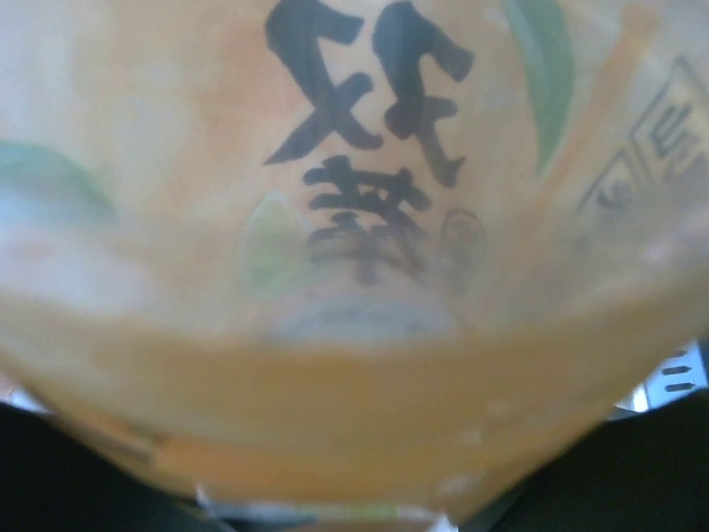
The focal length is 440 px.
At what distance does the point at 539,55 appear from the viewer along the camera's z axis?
33.0cm

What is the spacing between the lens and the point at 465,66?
0.332 meters

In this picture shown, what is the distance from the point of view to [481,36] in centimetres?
33.1

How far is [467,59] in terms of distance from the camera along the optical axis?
1.086 ft

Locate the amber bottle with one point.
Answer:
(355, 220)
